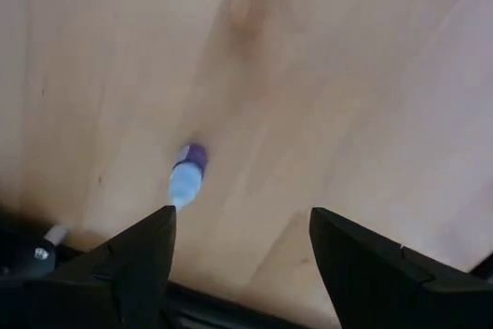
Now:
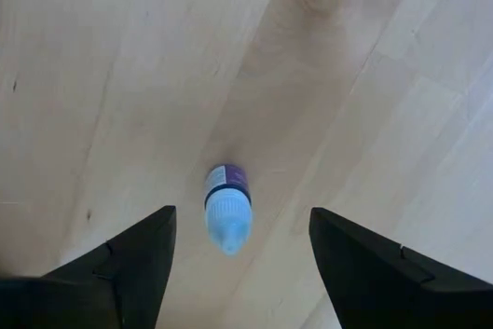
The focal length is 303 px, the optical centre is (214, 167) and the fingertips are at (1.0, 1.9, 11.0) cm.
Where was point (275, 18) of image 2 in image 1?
[218, 38]
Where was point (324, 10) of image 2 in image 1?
[252, 31]
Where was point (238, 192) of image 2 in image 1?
[194, 165]
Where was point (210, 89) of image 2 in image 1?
[176, 92]
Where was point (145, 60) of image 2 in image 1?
[129, 75]
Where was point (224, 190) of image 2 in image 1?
[182, 164]
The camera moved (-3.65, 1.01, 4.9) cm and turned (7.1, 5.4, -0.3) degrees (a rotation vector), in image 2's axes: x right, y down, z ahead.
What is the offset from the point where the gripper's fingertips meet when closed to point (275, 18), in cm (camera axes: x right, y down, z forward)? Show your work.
Match in image 1: (218, 38)
Lens distortion: small
Without the rotation = (218, 38) rotated by (-7.1, -5.4, 0.3) degrees = (190, 80)
Disparity in x = 190 - 275 = -85 px
Pixels from centre = 190 - 214 = -24 px
Depth = (focal length × move right - pixels from centre × move ahead) / disparity = (303 × (-3.65) - (-24) × 4.9) / (-85) = (-1105.95 - (-117.6)) / (-85) = -988.35 / (-85) = 11.6 cm
Right of the camera = (x - centre x) × depth / focal length = (275 - 214) × 11.6 / 303 = 2.3 cm
Down from the camera = (y - centre y) × depth / focal length = (18 - 167) × 11.6 / 303 = -5.7 cm
Offset = (right, down, depth) - fingertips = (2.3, -5.7, 11.6) - (1.0, 1.9, 11.0) = (1.3, -7.6, 0.6) cm
If I closed now, would that point be between the fingertips? no
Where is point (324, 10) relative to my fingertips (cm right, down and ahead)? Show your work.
Match in image 1: (252, 31)
Lens distortion: small
Without the rotation = (252, 31) rotated by (-7.1, -5.4, 0.3) degrees = (223, 75)
Disparity in x = 223 - 324 = -101 px
Pixels from centre = 223 - 214 = 9 px
Depth = (focal length × move right - pixels from centre × move ahead) / disparity = (303 × (-3.65) - 9 × 4.9) / (-101) = (-1105.95 - 44.1) / (-101) = -1150.05 / (-101) = 11.4 cm
Right of the camera = (x - centre x) × depth / focal length = (324 - 214) × 11.4 / 303 = 4.1 cm
Down from the camera = (y - centre y) × depth / focal length = (10 - 167) × 11.4 / 303 = -5.9 cm
Offset = (right, down, depth) - fingertips = (4.1, -5.9, 11.4) - (1.0, 1.9, 11.0) = (3.1, -7.8, 0.4) cm
If I closed now, would that point be between the fingertips? no
